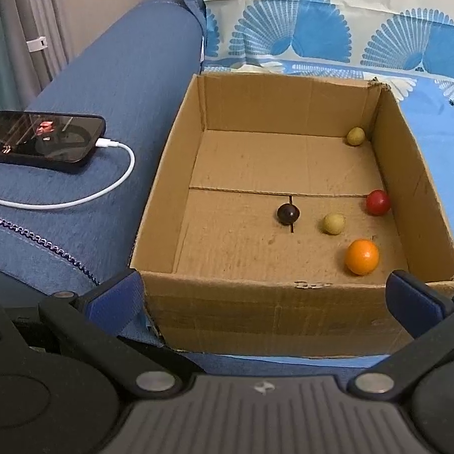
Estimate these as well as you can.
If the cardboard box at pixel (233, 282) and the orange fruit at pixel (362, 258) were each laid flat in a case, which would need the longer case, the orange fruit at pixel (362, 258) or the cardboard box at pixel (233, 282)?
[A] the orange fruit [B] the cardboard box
B
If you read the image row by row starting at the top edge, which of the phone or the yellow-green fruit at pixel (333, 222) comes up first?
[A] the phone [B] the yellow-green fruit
A
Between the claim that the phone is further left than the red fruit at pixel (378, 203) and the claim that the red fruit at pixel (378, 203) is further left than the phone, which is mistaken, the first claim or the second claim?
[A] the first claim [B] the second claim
B
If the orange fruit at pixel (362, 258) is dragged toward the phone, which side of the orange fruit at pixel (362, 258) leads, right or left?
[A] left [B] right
A
